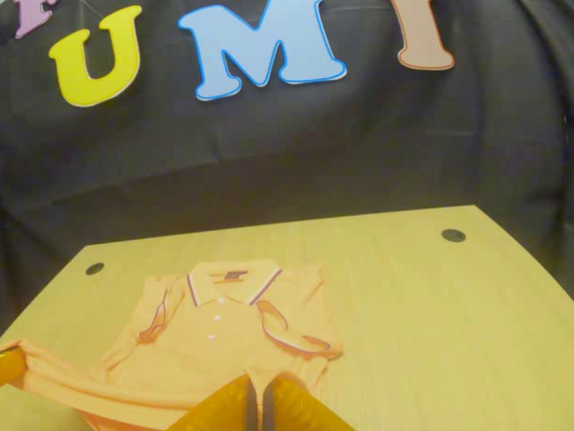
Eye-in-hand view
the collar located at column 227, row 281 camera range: 49.8 centimetres
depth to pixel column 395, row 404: 25.1 centimetres
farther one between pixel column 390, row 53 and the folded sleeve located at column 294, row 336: pixel column 390, row 53
